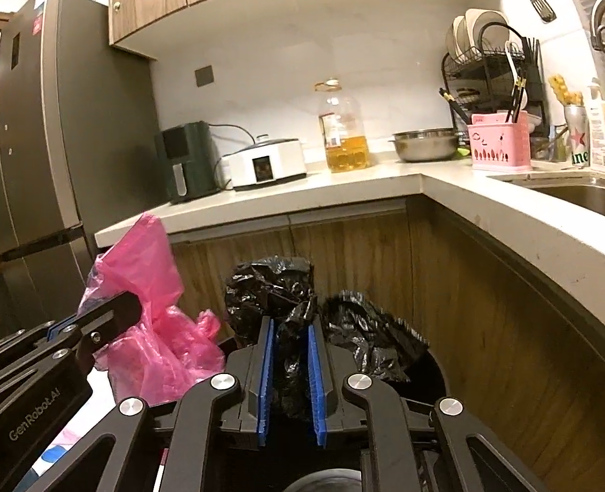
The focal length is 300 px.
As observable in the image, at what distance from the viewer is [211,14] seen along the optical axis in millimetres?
854

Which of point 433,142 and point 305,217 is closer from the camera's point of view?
point 305,217

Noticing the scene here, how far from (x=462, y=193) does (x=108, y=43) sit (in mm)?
1323

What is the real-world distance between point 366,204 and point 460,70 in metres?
0.784

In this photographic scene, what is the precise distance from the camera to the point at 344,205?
71.4 cm

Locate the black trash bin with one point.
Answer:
[429, 373]

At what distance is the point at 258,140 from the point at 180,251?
0.476m

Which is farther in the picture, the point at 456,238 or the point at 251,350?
the point at 456,238

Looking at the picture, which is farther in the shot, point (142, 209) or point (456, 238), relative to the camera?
point (142, 209)

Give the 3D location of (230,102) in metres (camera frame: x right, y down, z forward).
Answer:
(-0.311, -0.629, 1.171)

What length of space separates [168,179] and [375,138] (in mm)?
842

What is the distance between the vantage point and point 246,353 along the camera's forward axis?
0.307 ft

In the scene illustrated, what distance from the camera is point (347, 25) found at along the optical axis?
1.010 m

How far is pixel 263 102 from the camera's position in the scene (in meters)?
1.159

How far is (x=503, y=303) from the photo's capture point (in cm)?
34.9

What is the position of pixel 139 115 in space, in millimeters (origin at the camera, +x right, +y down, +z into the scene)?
(-700, -572, 1066)

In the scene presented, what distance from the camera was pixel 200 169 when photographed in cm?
106.2

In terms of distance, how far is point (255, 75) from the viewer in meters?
1.127
